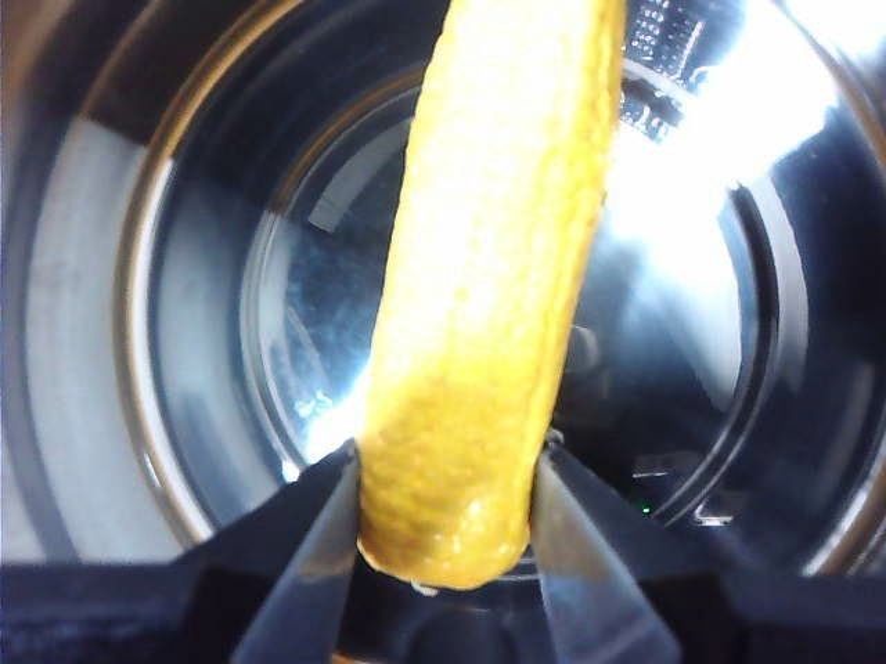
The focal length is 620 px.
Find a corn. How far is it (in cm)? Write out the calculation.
Location: (483, 291)
Endpoints: (386, 268), (576, 302)
Apparent size = sqrt((576 - 386)^2 + (302 - 268)^2) = 193 px
Physical size ≈ 3.5 cm
Depth = focal length * physical size / apparent size = 620 * 3.5 / 193 = 11.2 cm
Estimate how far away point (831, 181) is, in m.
0.133
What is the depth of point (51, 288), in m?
0.136
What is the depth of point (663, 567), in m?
0.081
